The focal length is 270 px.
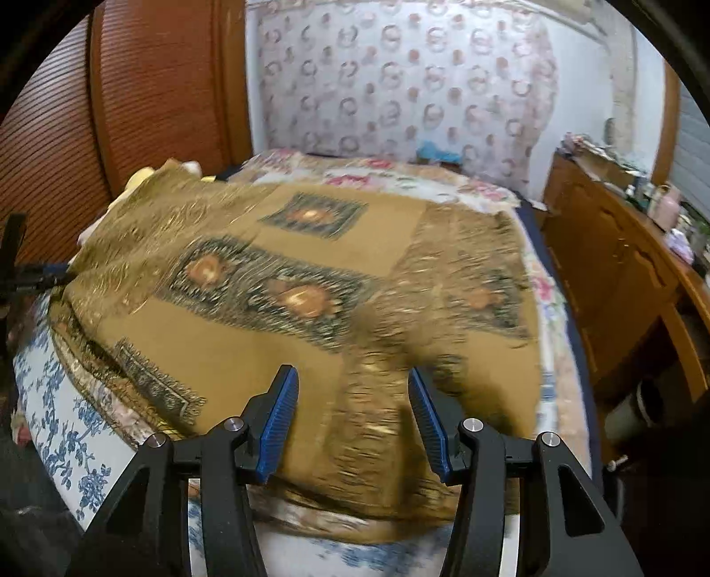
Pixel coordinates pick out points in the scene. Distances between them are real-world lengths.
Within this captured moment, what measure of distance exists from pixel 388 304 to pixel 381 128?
2.045 meters

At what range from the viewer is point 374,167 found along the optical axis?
1.257 metres

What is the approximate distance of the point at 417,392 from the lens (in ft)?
0.337

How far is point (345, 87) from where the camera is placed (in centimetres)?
157.1

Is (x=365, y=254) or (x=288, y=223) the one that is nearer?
(x=365, y=254)

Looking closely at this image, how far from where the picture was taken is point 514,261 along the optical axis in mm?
229

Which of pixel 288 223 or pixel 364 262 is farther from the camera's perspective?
pixel 288 223

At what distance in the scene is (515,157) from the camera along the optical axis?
151.6 cm

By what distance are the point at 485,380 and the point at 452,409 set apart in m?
0.063

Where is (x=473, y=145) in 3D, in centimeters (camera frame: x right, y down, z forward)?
(86.8, -113.9, 160.6)

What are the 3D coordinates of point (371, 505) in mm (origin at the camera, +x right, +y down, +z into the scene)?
(10, 100, 112)

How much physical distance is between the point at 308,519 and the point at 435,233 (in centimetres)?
27.5

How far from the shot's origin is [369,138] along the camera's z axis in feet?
6.006

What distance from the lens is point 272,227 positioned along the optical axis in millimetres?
283

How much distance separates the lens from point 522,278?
217mm

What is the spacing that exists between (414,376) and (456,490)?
0.071 m

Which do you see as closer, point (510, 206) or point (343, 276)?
point (343, 276)
